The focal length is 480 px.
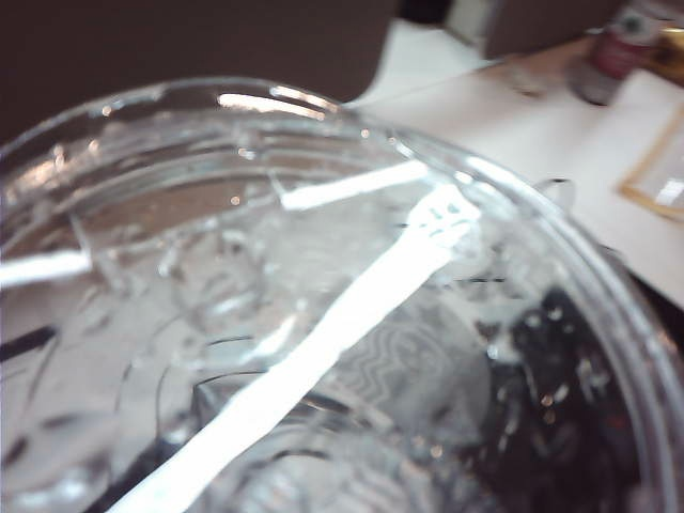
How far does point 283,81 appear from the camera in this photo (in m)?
0.491

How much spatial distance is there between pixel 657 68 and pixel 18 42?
38.26 inches

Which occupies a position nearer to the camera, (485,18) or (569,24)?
(485,18)

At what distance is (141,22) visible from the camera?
353 mm

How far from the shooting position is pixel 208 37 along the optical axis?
39.7 centimetres

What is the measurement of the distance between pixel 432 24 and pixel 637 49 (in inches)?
13.00

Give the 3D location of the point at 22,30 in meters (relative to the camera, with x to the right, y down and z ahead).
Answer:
(-0.208, -0.145, 0.307)

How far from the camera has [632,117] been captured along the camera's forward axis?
0.750 meters

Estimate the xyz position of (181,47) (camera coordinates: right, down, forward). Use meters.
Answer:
(-0.135, -0.168, 0.389)

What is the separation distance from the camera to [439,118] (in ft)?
2.124

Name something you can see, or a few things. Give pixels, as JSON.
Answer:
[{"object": "cup", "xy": [321, 299]}]

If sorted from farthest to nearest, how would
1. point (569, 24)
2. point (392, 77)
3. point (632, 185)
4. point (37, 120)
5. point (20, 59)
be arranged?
point (569, 24), point (392, 77), point (632, 185), point (37, 120), point (20, 59)

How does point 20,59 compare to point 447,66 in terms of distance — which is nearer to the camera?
point 20,59

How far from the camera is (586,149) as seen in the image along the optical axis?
662 millimetres

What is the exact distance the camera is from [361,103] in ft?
2.089

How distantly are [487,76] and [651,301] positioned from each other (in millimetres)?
428

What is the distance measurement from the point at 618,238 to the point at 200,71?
46.9 cm

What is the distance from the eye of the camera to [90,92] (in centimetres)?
37.0
